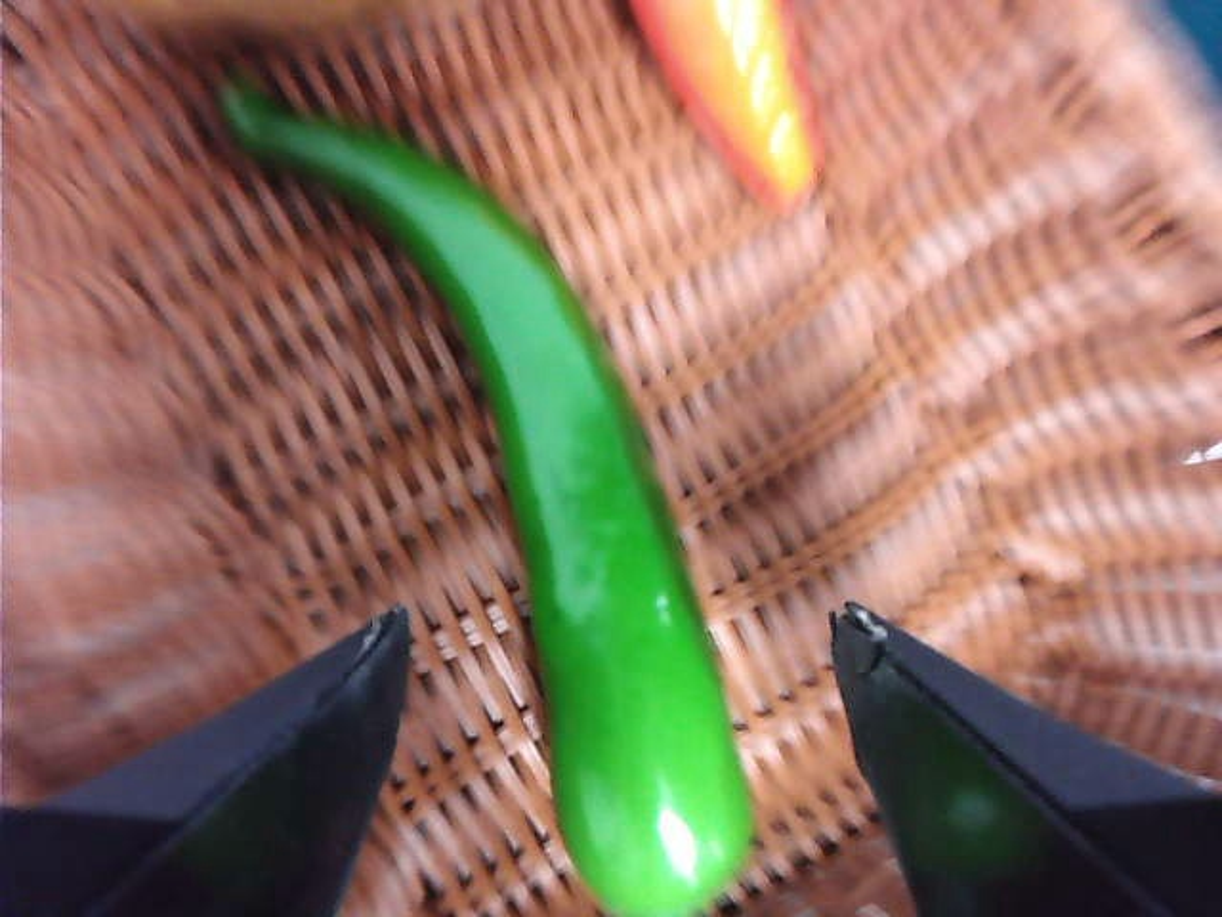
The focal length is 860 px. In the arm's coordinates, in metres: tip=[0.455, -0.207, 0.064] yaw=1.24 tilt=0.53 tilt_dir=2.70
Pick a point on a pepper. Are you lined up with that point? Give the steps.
Pepper: at (575, 518)
Spot straight below the gripper: (624, 634)
Gap right in the image ≈ -0.008 m
Gap up in the image ≈ 0.017 m
Image right, in the arm's axes = (cos(yaw), sin(yaw)) = (cos(1.24), sin(1.24)) = (0.325, 0.946)
Image up, in the arm's axes = (-sin(yaw), cos(yaw)) = (-0.946, 0.325)
Move = gap right × image right + gap up × image up = -0.008 × (0.325, 0.946) + 0.017 × (-0.946, 0.325) = (-0.019, -0.002) m
New position = tip + move = (0.455, -0.207) + (-0.019, -0.002) = (0.436, -0.209) m
Length of the move = √((-0.019)² + (-0.002)²) = 0.019 m
Lined up (within 0.02 m)? 0.019 < 0.02, so yes
